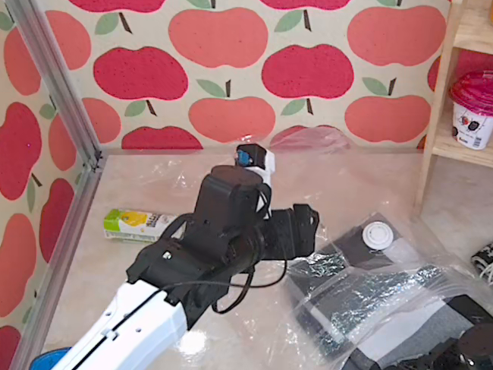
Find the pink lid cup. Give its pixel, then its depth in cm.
(478, 97), 86.8 cm
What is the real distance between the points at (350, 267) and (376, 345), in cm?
13.1
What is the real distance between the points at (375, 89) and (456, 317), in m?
0.506
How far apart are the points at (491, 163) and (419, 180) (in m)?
0.140
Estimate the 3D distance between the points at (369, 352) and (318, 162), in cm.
44.5
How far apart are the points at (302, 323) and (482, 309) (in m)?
0.304
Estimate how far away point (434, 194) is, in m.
1.171
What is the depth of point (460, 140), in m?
0.945
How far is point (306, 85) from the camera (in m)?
1.143
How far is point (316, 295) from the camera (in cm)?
88.6
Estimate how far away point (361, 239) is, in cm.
99.0
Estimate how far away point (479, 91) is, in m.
0.876
